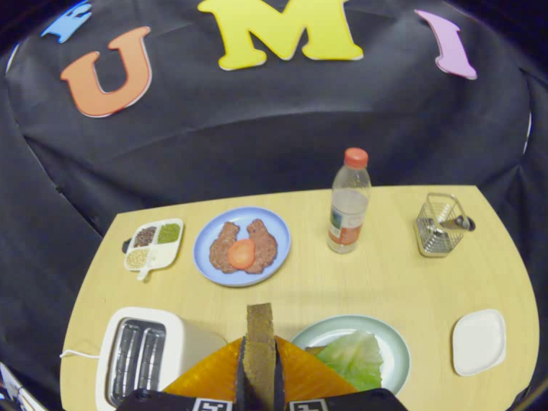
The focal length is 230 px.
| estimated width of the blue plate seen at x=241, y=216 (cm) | 20.6 |
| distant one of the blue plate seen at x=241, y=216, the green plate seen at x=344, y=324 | blue plate |
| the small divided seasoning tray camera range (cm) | 51.0 |
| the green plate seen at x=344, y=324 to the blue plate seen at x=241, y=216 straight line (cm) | 34.8 |
